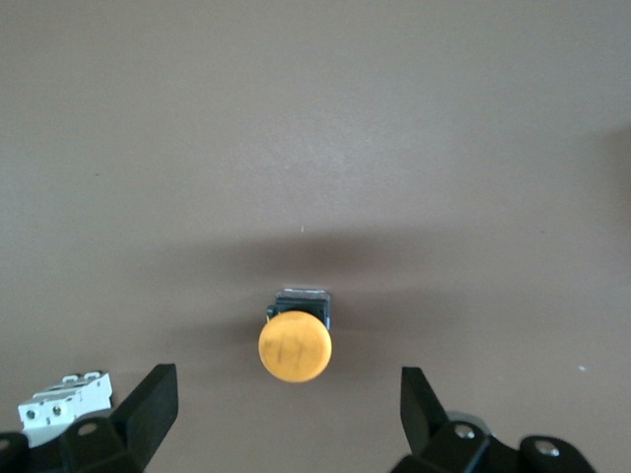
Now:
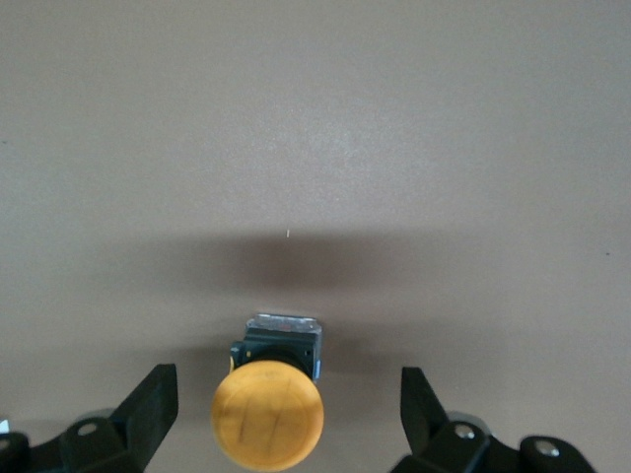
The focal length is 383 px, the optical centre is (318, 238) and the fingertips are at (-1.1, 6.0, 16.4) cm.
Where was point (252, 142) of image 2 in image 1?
[273, 163]
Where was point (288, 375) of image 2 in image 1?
[307, 319]
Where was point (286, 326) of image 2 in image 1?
[304, 295]
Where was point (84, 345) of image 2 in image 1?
[156, 317]
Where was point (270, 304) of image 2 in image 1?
[292, 282]
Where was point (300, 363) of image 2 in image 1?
[314, 314]
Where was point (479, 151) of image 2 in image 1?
[441, 159]
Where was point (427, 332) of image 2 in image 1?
[409, 297]
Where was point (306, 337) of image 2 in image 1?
[319, 301]
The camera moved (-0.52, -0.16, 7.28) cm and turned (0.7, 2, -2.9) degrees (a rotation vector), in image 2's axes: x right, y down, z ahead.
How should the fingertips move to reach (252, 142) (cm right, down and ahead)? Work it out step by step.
In image 1: (273, 163)
Lens distortion: small
Without the rotation = (273, 163) rotated by (-0.7, -2, 2.9) degrees = (263, 165)
Shift in y = 165 - 142 = 23 px
Pixels from centre = 165 - 238 = -73 px
Depth = (focal length * move down - pixels from centre * move ahead) / shift = (383 * (-0.16) - (-73) * 7.28) / 23 = (-61.28 - (-531.44)) / 23 = 470.16 / 23 = 20.4 cm
Right of the camera = (x - centre x) * depth / focal length = (252 - 318) * 20.4 / 383 = -3.5 cm
Down from the camera = (y - centre y) * depth / focal length = (142 - 238) * 20.4 / 383 = -5.1 cm
From the fingertips = (right, down, depth) - fingertips = (-3.5, -5.1, 20.4) - (-1.1, 6.0, 16.4) = (-2.4, -11.1, 4.0) cm
If I closed now, would that point be between the fingertips? no
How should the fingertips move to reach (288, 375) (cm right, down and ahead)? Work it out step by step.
In image 1: (307, 319)
Lens distortion: small
Without the rotation = (307, 319) rotated by (-0.7, -2, 2.9) degrees = (289, 323)
Shift in y = 323 - 375 = -52 px
Pixels from centre = 323 - 238 = 85 px
Depth = (focal length * move down - pixels from centre * move ahead) / shift = (383 * (-0.16) - 85 * 7.28) / (-52) = (-61.28 - 618.8) / (-52) = -680.08 / (-52) = 13.1 cm
Right of the camera = (x - centre x) * depth / focal length = (288 - 318) * 13.1 / 383 = -1.0 cm
Down from the camera = (y - centre y) * depth / focal length = (375 - 238) * 13.1 / 383 = 4.7 cm
From the fingertips = (right, down, depth) - fingertips = (-1.0, 4.7, 13.1) - (-1.1, 6.0, 16.4) = (0.1, -1.3, -3.3) cm
If I closed now, would that point be between the fingertips? maybe
